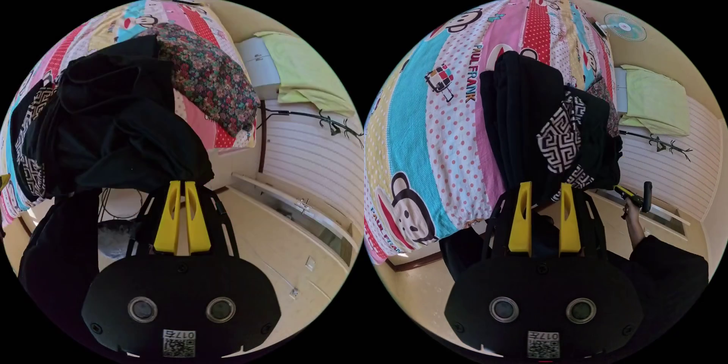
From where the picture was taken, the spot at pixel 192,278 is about 0.04 m away.
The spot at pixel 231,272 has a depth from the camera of 0.04 m.
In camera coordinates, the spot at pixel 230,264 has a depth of 0.04 m.
